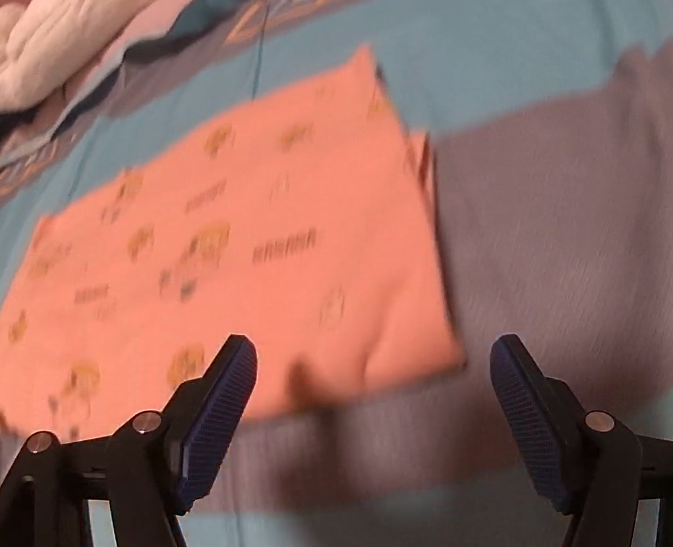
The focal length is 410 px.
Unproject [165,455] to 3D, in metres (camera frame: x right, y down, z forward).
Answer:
(-0.036, 0.038, 0.073)

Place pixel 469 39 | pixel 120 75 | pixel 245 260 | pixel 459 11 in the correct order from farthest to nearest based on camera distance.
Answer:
1. pixel 120 75
2. pixel 459 11
3. pixel 469 39
4. pixel 245 260

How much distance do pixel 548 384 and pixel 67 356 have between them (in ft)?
0.86

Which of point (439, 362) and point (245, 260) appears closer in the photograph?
point (439, 362)

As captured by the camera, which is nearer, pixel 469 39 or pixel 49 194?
pixel 469 39

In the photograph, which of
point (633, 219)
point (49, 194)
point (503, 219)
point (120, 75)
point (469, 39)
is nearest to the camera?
point (633, 219)

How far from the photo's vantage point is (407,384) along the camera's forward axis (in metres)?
0.15

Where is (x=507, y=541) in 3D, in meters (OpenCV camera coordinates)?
(0.054, 0.092, 0.106)

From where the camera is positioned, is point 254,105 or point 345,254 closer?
point 345,254

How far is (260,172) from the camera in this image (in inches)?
9.26

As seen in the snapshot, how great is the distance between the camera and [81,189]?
0.37 meters

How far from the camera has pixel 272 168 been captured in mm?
232

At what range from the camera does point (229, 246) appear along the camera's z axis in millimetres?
215

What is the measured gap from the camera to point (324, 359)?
162mm

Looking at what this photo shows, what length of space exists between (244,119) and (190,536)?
0.27 metres

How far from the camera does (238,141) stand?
0.27m

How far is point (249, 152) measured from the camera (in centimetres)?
25.3

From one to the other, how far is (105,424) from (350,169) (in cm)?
19.6

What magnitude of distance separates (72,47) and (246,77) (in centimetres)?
39.6

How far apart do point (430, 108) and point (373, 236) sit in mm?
104

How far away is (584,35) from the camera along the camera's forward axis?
0.20 meters

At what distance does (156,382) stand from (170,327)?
0.03 metres

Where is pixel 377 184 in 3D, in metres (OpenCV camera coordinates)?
(0.018, -0.040, 0.179)
